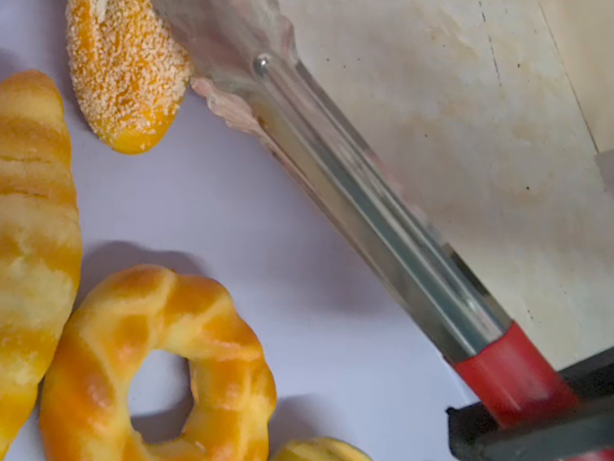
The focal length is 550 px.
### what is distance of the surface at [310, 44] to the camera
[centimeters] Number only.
35.4

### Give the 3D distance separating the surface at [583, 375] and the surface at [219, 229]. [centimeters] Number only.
15.0

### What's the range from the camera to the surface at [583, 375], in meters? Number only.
0.226

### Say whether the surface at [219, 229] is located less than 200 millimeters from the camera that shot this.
No.

